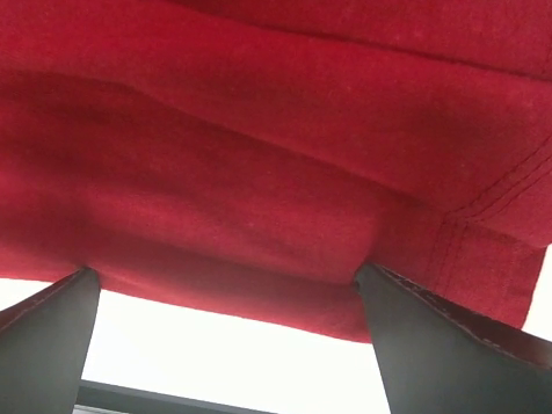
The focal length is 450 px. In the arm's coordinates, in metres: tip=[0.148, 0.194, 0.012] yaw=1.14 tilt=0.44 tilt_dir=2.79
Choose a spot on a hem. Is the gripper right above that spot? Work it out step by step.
Hem: pixel (244, 276)
Where the gripper would land: (232, 281)
Gap right in the image ~ 0.004 m
Gap up in the image ~ 0.002 m
Image right, in the arm's axes = (cos(yaw), sin(yaw)) = (cos(1.14), sin(1.14)) = (0.418, 0.909)
Image up, in the arm's axes = (-sin(yaw), cos(yaw)) = (-0.909, 0.418)
Move = gap right * image right + gap up * image up = 0.004 * (0.418, 0.909) + 0.002 * (-0.909, 0.418) = (0.000, 0.004) m
Goal = tip + move = (0.148, 0.194) + (0.000, 0.004) = (0.148, 0.198) m
Distance to move = sqrt(0.000**2 + 0.004**2) = 0.004 m
Lined up (within 0.02 m)? 0.004 < 0.02, so yes
